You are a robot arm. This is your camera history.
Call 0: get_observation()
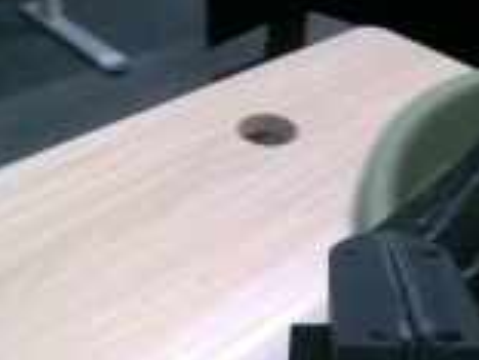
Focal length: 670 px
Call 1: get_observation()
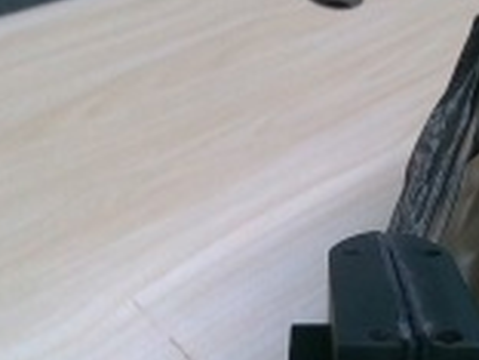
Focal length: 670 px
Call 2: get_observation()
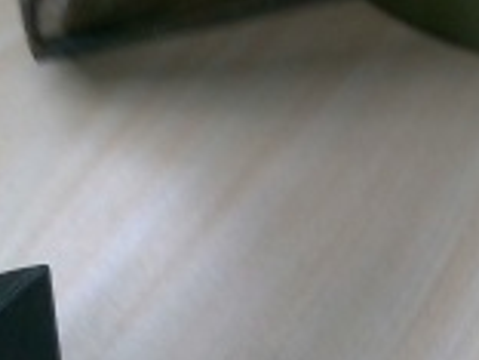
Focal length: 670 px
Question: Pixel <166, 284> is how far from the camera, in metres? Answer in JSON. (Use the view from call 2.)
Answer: {"estimate_m": 0.133}

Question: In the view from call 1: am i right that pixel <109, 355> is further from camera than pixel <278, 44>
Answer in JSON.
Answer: {"estimate": false}

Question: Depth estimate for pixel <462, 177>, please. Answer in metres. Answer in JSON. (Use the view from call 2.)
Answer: {"estimate_m": 0.142}

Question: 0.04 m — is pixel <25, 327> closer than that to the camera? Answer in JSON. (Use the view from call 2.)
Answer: {"estimate": false}

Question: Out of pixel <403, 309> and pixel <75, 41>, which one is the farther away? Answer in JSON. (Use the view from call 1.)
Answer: {"estimate": "pixel <75, 41>"}

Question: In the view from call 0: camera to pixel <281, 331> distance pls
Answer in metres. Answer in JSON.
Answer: {"estimate_m": 0.388}

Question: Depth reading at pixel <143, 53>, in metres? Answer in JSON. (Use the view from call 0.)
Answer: {"estimate_m": 2.057}

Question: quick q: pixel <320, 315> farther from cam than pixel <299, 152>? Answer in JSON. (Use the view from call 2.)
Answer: {"estimate": false}

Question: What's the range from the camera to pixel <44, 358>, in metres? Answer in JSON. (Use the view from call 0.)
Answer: {"estimate_m": 0.369}

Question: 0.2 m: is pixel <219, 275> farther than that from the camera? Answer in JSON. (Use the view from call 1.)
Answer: {"estimate": true}

